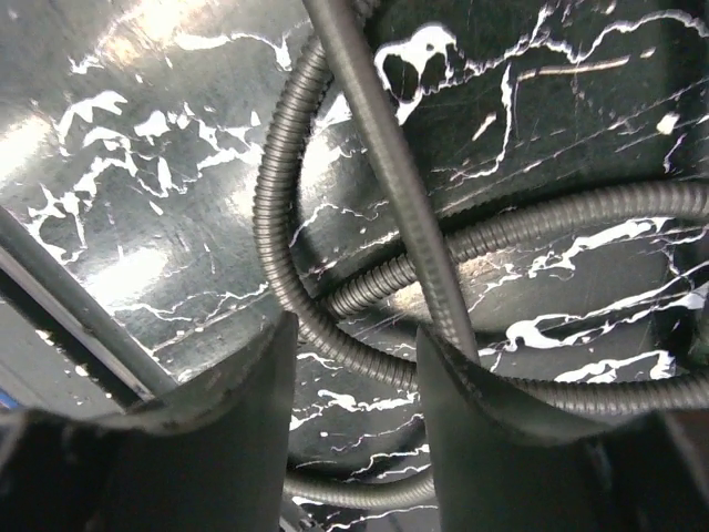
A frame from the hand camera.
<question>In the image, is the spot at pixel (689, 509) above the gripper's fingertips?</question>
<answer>No.</answer>
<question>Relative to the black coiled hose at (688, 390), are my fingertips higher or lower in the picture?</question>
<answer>Higher.</answer>
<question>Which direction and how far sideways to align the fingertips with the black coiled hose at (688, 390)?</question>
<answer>Right by 0.143m.</answer>
